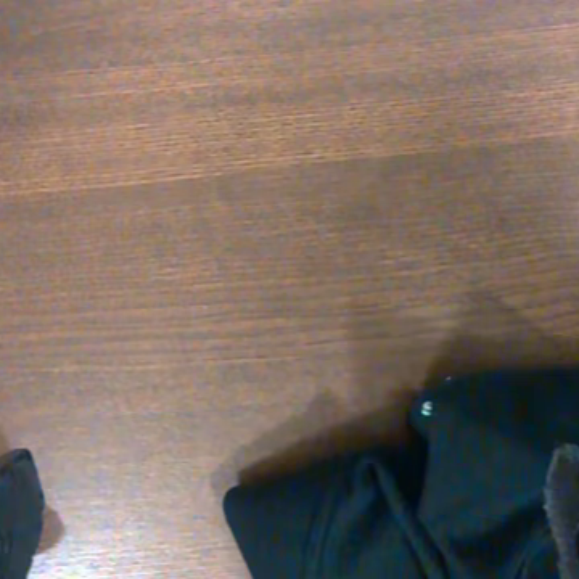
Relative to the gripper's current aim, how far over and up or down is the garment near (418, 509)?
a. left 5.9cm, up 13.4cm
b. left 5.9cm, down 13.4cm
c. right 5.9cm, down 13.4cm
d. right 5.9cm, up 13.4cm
c
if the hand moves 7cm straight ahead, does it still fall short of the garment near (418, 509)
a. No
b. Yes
b
